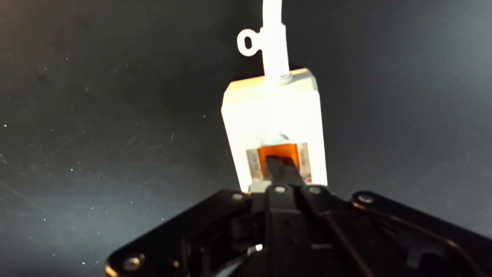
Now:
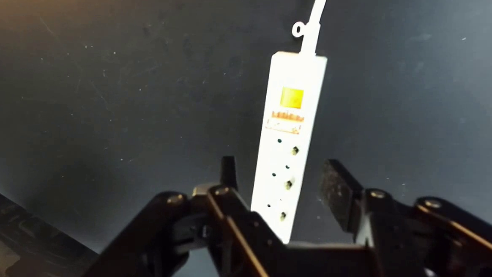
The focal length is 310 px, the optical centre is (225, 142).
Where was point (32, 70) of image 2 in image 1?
out of view
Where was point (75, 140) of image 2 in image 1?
[4, 253]
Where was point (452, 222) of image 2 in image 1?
on the gripper
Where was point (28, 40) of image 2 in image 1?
out of view
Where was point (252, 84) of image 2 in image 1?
hidden
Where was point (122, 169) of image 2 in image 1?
[90, 273]
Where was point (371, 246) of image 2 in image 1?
on the gripper
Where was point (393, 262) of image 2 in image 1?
on the gripper
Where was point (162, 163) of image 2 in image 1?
hidden
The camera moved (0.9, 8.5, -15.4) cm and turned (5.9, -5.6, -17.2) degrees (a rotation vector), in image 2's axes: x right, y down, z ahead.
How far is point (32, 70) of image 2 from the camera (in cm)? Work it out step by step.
In image 1: out of view, so can't triangulate
Estimated depth ≈ 47.1 cm
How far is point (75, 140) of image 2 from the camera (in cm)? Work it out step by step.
In image 1: (4, 253)
Lens distortion: small
With the camera's turn undone = (4, 253) rotated by (-5.9, 5.6, 17.2) degrees = (15, 216)
Shift in y = 216 − 140 = 76 px
Pixels from centre = 216 − 142 = 74 px
Depth = (focal length × move down − pixels from centre × move ahead) / shift = (310 × 8.5 − 74 × (-15.4)) / 76 = (2635 − (-1139.6)) / 76 = 3774.6 / 76 = 49.7 cm
